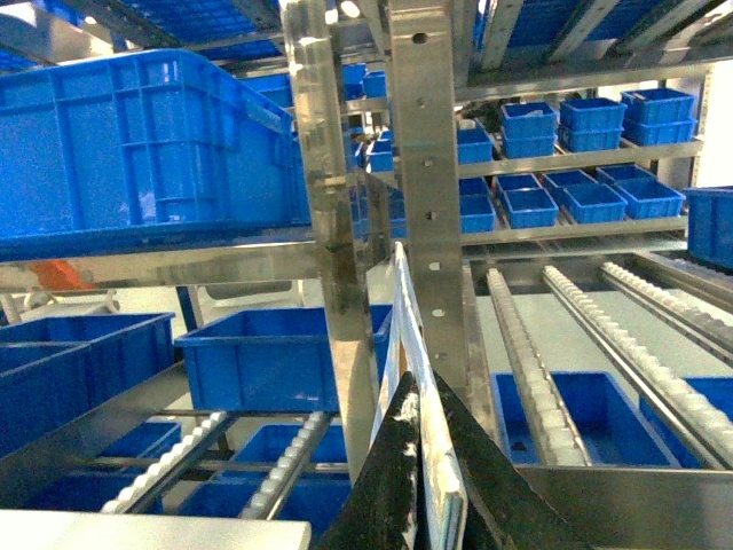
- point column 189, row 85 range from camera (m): 0.429
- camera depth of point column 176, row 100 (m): 0.423
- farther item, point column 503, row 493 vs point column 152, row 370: point column 152, row 370
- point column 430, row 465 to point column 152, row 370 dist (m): 1.309
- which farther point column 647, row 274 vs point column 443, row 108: point column 647, row 274
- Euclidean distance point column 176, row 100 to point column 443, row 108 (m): 0.245
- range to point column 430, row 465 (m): 0.073
